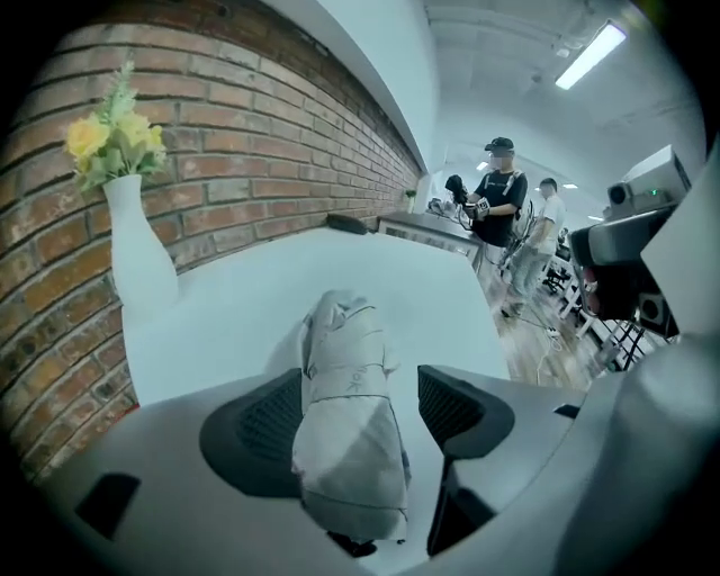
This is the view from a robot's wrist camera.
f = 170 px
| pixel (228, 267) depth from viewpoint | 31 centimetres |
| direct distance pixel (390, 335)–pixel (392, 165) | 141 centimetres |
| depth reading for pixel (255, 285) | 27 centimetres |
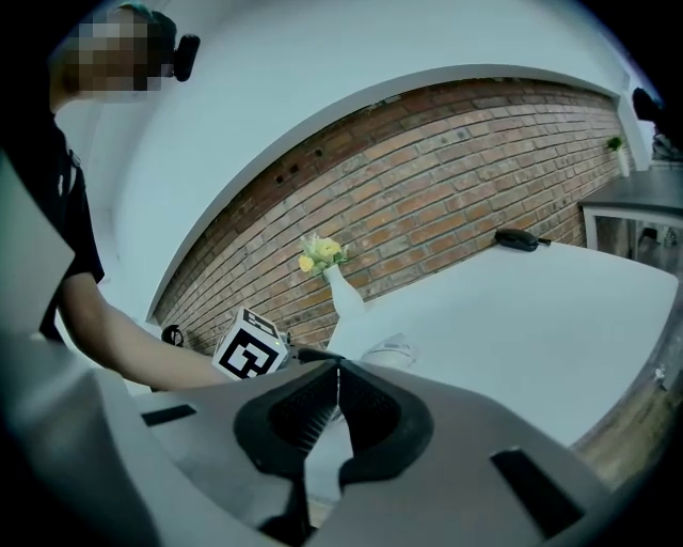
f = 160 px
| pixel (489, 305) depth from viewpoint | 28 centimetres |
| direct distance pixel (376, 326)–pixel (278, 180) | 67 centimetres |
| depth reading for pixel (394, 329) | 40 centimetres |
